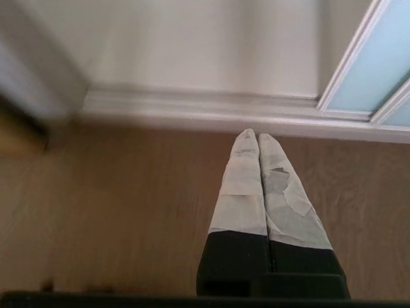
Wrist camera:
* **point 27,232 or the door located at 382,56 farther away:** point 27,232
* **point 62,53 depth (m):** 0.768
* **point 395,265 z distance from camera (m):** 0.719
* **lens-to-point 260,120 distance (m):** 0.820
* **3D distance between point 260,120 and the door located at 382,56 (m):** 0.359
